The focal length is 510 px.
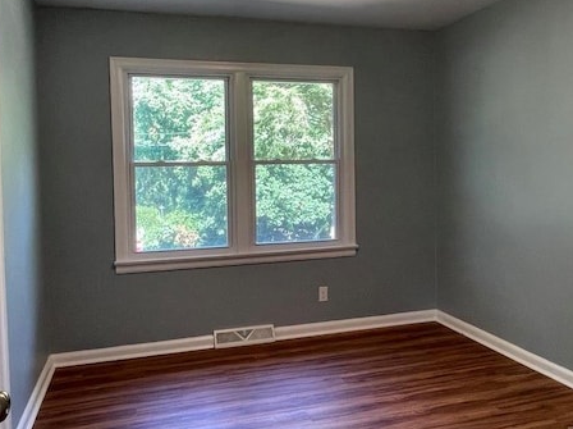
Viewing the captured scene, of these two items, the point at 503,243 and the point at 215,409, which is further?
the point at 503,243

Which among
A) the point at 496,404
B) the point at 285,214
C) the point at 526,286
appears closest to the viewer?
the point at 496,404

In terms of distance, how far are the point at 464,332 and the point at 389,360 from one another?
0.85 metres

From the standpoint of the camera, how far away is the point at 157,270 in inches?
145

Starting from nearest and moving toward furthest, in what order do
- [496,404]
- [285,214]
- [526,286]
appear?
[496,404], [526,286], [285,214]

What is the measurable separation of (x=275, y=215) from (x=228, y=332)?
3.12ft

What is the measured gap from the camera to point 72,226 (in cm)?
351

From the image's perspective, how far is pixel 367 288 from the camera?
4.20m

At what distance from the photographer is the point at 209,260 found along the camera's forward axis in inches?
148

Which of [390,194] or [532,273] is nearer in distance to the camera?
[532,273]

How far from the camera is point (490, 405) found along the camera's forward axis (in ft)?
9.30

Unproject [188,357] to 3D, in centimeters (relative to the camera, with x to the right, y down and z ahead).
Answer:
(-69, 101, 363)

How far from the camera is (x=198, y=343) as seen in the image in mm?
3796

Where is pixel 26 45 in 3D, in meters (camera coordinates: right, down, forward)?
(-1.54, -1.00, 2.97)

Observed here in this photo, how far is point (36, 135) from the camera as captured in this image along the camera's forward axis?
10.7ft

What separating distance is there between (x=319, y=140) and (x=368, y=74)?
2.20 ft

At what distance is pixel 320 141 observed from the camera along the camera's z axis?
159 inches

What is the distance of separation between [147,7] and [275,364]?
2.58m

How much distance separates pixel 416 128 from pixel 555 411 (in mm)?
2330

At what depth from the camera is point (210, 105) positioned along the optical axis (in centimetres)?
374

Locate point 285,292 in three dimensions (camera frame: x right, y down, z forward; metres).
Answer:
(0.00, 0.61, 3.99)

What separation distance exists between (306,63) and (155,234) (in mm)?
1733

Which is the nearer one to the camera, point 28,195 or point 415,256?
point 28,195
